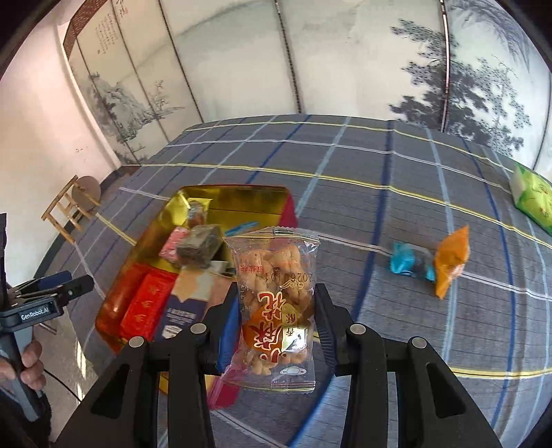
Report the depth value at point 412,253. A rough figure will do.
Approx. 7 in
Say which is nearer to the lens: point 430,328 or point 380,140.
Point 430,328
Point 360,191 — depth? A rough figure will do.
Approx. 11 in
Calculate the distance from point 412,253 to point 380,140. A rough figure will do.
Approx. 11 in
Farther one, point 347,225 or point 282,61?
Point 282,61
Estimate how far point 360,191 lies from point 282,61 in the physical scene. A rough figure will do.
Approx. 23 in
